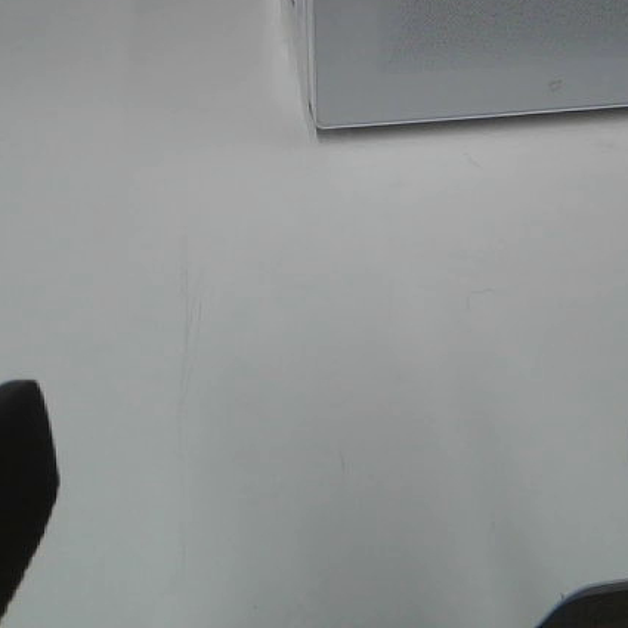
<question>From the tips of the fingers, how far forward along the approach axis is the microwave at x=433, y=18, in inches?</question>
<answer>Approx. 14.7 in.</answer>
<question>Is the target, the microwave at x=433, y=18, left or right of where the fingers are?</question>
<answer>Right.</answer>
